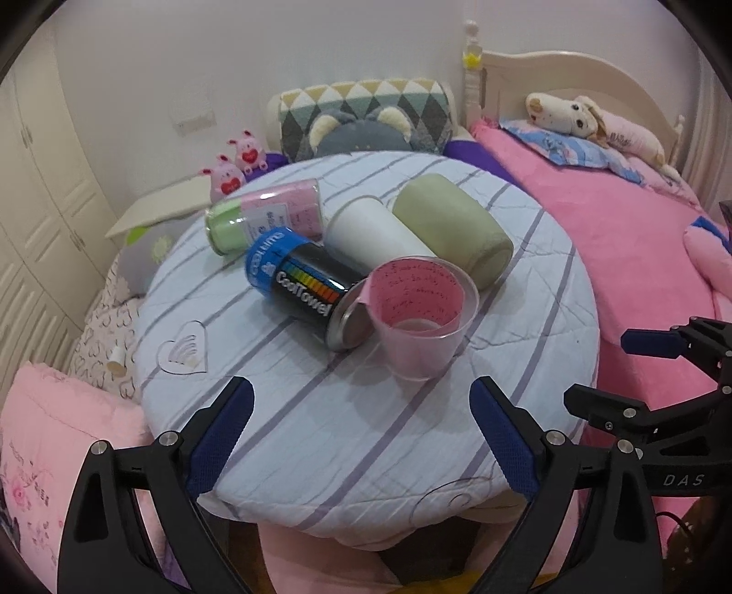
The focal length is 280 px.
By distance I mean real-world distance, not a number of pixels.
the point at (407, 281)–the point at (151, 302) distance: 301 mm
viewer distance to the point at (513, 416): 78 mm
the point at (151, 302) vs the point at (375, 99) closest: the point at (151, 302)
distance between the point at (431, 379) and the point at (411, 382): 15 mm
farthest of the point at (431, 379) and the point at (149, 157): the point at (149, 157)
